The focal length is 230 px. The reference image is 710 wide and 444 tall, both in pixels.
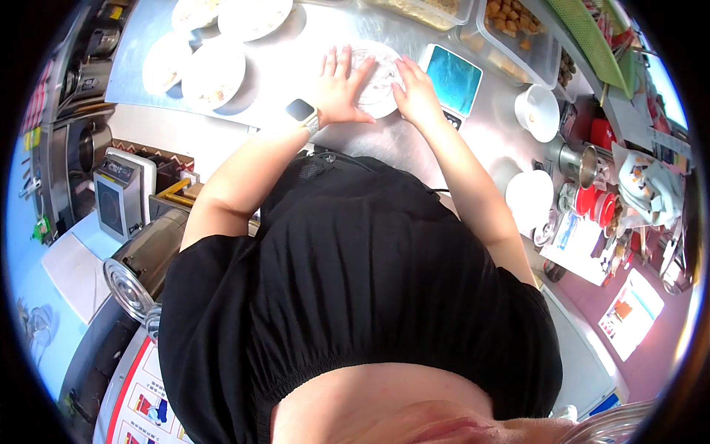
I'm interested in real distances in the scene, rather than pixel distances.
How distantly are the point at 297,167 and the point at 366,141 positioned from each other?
20.0 cm

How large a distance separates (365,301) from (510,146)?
66.0 centimetres

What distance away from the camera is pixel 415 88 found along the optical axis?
1.085ft

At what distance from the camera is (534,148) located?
1.733 ft

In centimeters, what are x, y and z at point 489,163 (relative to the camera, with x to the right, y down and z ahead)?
(39.9, -17.8, 56.7)

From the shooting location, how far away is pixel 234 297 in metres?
0.16

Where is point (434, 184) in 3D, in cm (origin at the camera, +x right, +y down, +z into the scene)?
(19.9, -9.9, 52.9)

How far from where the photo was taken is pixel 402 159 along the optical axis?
526 millimetres

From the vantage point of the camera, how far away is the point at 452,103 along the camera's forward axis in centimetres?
43.0

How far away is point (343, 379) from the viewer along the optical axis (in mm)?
136

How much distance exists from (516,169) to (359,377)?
698 mm

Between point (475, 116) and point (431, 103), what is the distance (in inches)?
12.30

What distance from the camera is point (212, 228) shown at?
222 millimetres

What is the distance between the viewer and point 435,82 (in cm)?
40.6

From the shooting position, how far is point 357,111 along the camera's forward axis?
0.39 meters

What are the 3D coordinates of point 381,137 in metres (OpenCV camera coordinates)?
(0.067, -0.205, 0.505)
